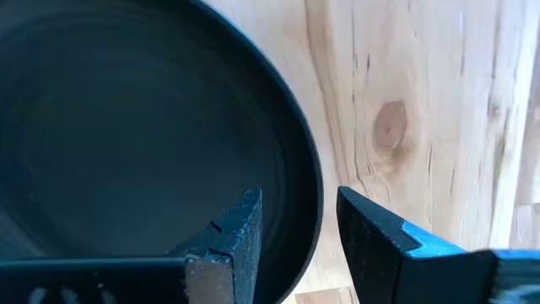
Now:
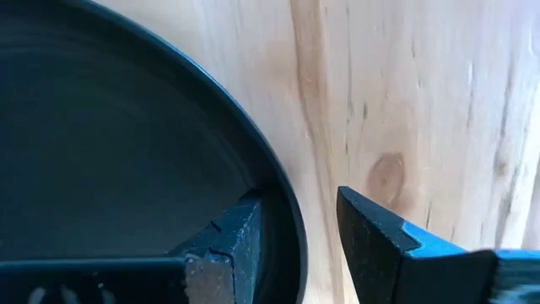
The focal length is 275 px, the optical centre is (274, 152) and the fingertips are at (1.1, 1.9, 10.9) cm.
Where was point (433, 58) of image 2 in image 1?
[426, 10]
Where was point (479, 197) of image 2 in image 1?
[476, 139]
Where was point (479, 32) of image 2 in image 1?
out of view
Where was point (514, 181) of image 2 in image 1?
[506, 123]
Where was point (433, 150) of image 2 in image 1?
[431, 97]
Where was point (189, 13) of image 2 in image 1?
out of view
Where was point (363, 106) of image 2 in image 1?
[366, 59]
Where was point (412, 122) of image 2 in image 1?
[410, 72]
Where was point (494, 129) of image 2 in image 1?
[486, 74]
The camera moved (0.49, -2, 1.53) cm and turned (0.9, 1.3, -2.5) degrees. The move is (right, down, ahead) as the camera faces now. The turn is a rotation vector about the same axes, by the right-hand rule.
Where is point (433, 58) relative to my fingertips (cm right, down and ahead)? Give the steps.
Match in image 1: (426, 10)
Lens distortion: small
Without the rotation = (426, 10) rotated by (-0.9, -1.3, 2.5) degrees = (423, 24)
Parallax in y = 24 - 58 = -34 px
Pixels from centre = 24 - 152 = -128 px
Depth = (focal length × move down - pixels from centre × move ahead) / parallax = (275 × (-2) - (-128) × 1.53) / (-34) = (-550 - (-195.84)) / (-34) = -354.16 / (-34) = 10.4 cm
Right of the camera = (x - centre x) × depth / focal length = (433 - 274) × 10.4 / 275 = 6.0 cm
Down from the camera = (y - centre y) × depth / focal length = (58 - 152) × 10.4 / 275 = -3.6 cm
From the fingertips = (right, down, depth) - fingertips = (6.0, -3.6, 10.4) - (1.1, 1.9, 10.9) = (4.9, -5.5, -0.5) cm
Is that point where the fingertips would close? no
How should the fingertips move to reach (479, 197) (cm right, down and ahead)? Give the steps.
Match in image 1: (476, 139)
Lens distortion: small
Without the rotation = (476, 139) rotated by (-0.9, -1.3, 2.5) degrees = (467, 152)
Parallax in y = 152 - 197 = -45 px
Pixels from centre = 152 - 152 = 0 px
Depth = (focal length × move down - pixels from centre × move ahead) / parallax = (275 × (-2) - 0 × 1.53) / (-45) = (-550 - 0) / (-45) = -550 / (-45) = 12.2 cm
Right of the camera = (x - centre x) × depth / focal length = (479 - 274) × 12.2 / 275 = 9.1 cm
Down from the camera = (y - centre y) × depth / focal length = (197 - 152) × 12.2 / 275 = 2.0 cm
From the fingertips = (right, down, depth) - fingertips = (9.1, 2.0, 12.2) - (1.1, 1.9, 10.9) = (8.0, 0.1, 1.3) cm
Is that point where the fingertips would close? no
